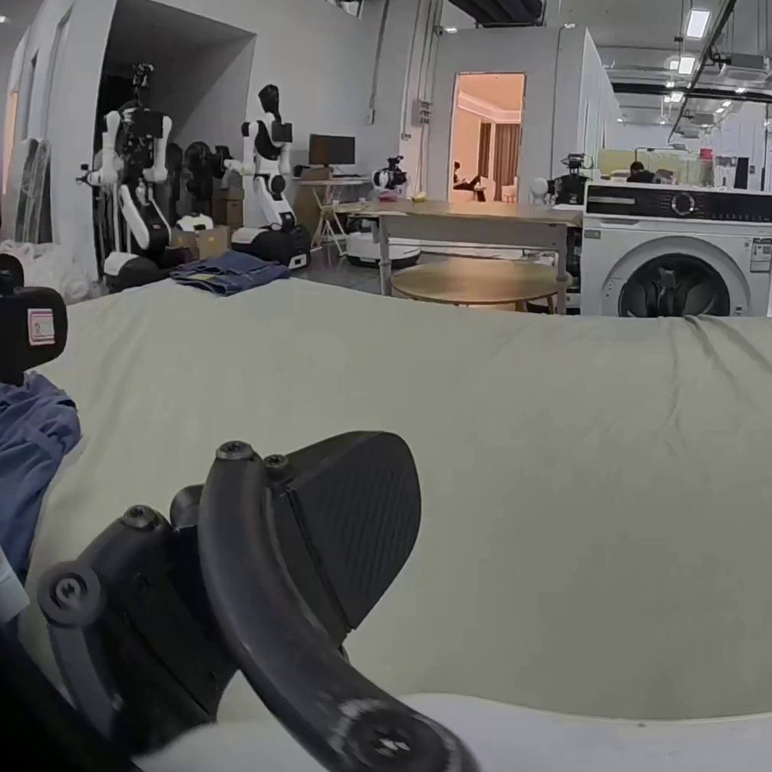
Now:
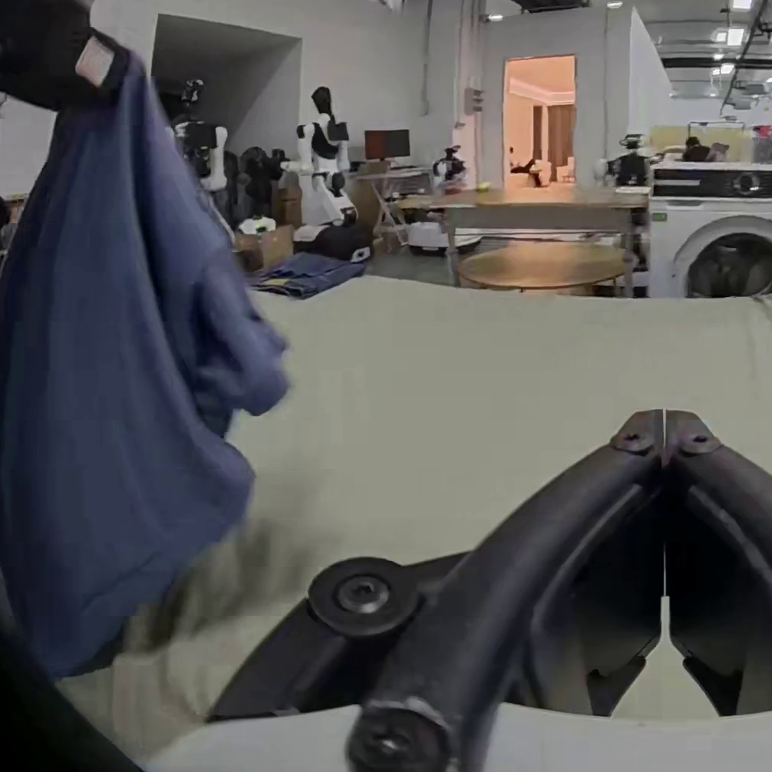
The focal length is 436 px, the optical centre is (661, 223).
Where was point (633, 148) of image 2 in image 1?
[575, 168]
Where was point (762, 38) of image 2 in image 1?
[713, 68]
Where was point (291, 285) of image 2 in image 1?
[215, 280]
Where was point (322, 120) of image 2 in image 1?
[267, 119]
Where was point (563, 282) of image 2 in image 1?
[495, 298]
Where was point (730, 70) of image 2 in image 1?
[680, 98]
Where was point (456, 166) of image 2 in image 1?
[398, 177]
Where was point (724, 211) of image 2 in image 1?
[660, 231]
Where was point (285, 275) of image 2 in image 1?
[210, 271]
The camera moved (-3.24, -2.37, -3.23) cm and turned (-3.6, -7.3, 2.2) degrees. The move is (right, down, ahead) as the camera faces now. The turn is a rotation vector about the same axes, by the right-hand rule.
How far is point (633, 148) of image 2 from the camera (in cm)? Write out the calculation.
Match in image 1: (575, 168)
Lens distortion: small
With the camera's turn undone = (575, 168) rotated by (3.6, 7.3, -2.2) degrees = (629, 143)
Disparity in y = 143 - 148 = -5 px, too small to triangulate
Depth: about 278.2 cm
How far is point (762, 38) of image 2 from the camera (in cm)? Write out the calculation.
Match in image 1: (713, 68)
Lens distortion: too large to triangulate
Depth: about 807.3 cm
